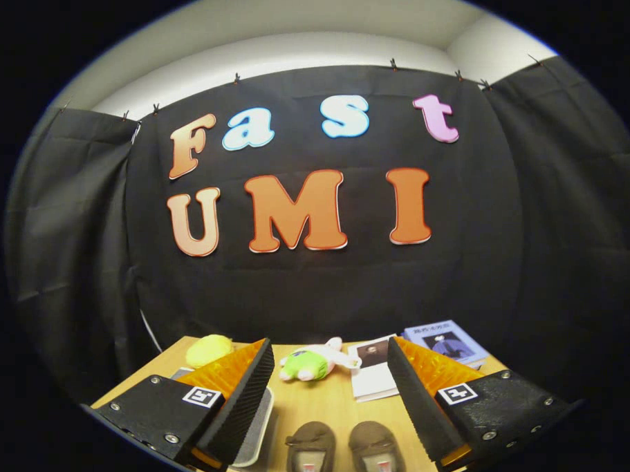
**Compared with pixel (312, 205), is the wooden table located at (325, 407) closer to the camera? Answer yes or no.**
yes

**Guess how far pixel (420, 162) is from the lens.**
0.749 meters

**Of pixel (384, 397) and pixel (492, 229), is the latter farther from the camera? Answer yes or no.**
yes

